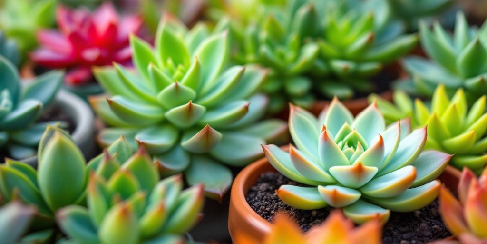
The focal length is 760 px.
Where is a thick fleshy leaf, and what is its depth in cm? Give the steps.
Location: (61, 172)
Edges: (60, 129), (61, 206)
Size in the image = √((61 - 60)² + (206 - 129)²) = 77 px
Actual size ≈ 4.2 cm
Depth = focal length × actual size / size in the image = 760 × 4.2 / 77 = 41.5 cm
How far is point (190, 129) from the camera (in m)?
0.50
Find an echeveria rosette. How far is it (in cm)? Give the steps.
Location: (188, 106)
Edges: (100, 68), (261, 150)
Size in the image = √((261 - 100)² + (150 - 68)²) = 181 px
Actual size ≈ 11.9 cm
Depth = focal length × actual size / size in the image = 760 × 11.9 / 181 = 50.0 cm
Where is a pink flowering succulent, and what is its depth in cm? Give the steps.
Location: (86, 42)
Edges: (32, 58), (141, 24)
Size in the image = √((141 - 32)² + (58 - 24)²) = 114 px
Actual size ≈ 9.0 cm
Depth = focal length × actual size / size in the image = 760 × 9.0 / 114 = 60.0 cm
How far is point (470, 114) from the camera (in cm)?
48.9
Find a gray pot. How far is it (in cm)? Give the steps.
Location: (79, 121)
Edges: (77, 97), (85, 157)
Size in the image = √((85 - 77)² + (157 - 97)²) = 61 px
Actual size ≈ 4.3 cm
Depth = focal length × actual size / size in the image = 760 × 4.3 / 61 = 53.6 cm
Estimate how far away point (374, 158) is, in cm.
43.1
